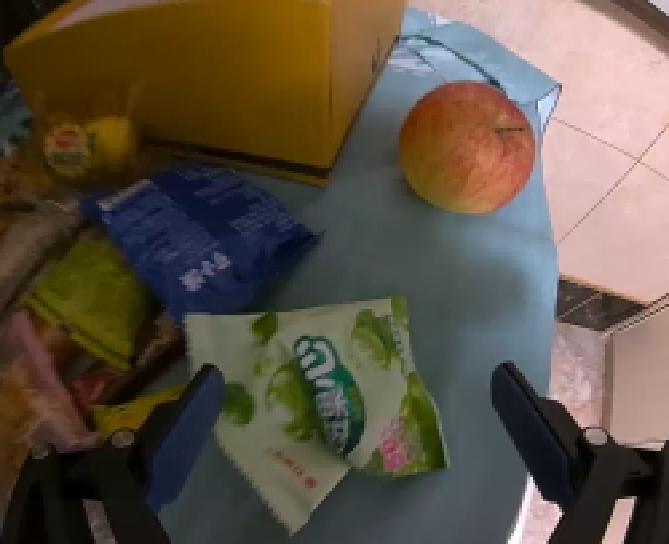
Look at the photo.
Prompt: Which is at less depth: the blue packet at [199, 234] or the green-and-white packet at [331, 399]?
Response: the green-and-white packet

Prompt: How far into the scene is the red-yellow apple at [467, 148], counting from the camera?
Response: 147 mm

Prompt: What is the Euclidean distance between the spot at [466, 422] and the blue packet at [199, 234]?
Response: 155 mm

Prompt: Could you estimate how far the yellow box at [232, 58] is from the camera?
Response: 130 mm

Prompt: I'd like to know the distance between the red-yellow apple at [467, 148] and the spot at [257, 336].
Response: 128 mm

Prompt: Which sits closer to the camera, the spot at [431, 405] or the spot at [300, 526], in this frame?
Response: the spot at [300, 526]

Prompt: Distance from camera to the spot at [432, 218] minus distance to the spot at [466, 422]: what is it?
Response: 51 mm

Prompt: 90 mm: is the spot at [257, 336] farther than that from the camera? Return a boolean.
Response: true

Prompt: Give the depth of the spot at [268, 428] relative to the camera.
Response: 113 mm

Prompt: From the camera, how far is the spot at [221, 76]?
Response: 143 mm

